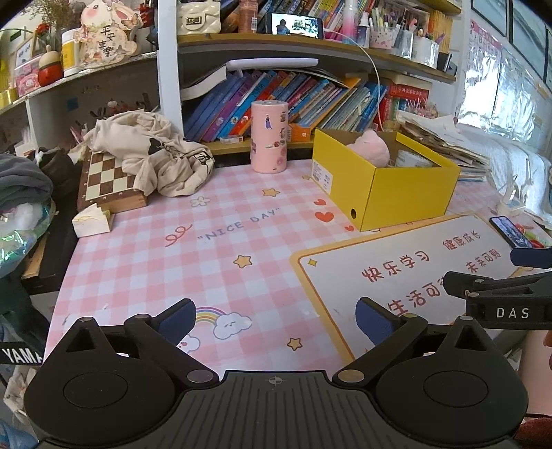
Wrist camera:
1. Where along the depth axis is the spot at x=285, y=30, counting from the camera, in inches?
approximately 19.5 inches
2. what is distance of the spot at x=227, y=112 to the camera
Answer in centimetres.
approximately 62.4 centimetres
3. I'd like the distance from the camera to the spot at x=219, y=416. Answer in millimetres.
approximately 46 millimetres
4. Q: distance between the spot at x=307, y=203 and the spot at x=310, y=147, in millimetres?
approximately 279 millimetres
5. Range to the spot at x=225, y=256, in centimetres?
approximately 37.3 centimetres
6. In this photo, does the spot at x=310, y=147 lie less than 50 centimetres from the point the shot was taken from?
no
